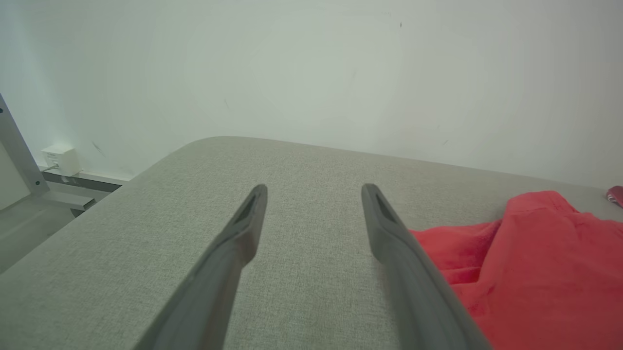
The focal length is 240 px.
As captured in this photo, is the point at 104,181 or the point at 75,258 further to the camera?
the point at 104,181

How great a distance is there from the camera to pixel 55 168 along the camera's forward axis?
0.718 m

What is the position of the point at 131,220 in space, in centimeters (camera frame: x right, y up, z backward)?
(-20.6, -4.0, -26.3)

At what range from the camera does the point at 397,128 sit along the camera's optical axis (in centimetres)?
60.2

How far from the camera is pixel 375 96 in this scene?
57.3 centimetres

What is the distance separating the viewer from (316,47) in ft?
1.760

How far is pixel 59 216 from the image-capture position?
25.81 inches

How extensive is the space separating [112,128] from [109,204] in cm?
55.4

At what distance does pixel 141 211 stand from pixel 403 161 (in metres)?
0.417

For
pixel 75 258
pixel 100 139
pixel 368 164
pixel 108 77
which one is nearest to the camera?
pixel 75 258

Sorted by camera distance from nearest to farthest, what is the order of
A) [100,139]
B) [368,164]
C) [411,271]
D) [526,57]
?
[411,271] < [368,164] < [526,57] < [100,139]

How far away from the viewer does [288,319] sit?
18.6cm

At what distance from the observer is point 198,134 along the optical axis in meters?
0.666

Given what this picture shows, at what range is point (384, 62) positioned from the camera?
0.536 meters

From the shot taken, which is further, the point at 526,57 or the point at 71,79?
the point at 71,79

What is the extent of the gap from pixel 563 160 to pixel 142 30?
44.39 inches

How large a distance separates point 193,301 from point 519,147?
786 mm

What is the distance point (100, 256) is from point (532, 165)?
35.11 inches

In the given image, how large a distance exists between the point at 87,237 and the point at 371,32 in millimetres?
607

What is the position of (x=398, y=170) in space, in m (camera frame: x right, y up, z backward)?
(0.147, 0.025, -0.399)

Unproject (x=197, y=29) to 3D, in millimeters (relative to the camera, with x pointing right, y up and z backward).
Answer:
(-270, 369, -541)

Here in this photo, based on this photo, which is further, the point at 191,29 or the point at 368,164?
the point at 191,29

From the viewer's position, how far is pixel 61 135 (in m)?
0.712
